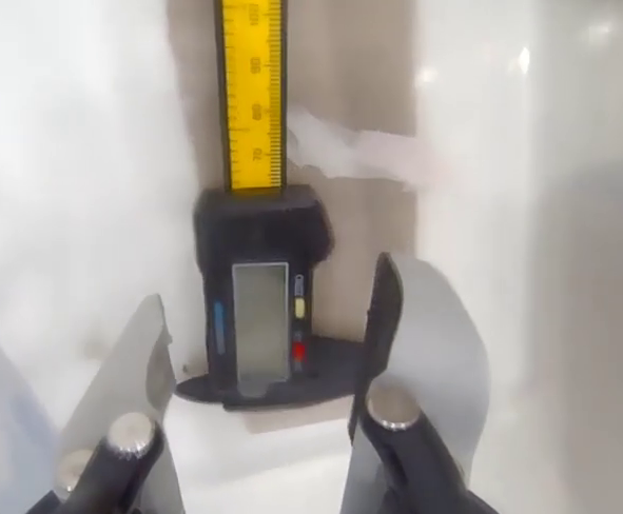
From where the picture was taken, the spot at pixel <440, 116> is about 13.9 cm away.
The spot at pixel <232, 180> sits 12.7 cm from the camera.
The spot at pixel <110, 95> sits 12.5 cm from the camera.
The distance between the camera and the spot at pixel <427, 293> comes out to 10.6 cm.
The distance between the camera and the spot at pixel <216, 265> comes out to 12.5 cm.
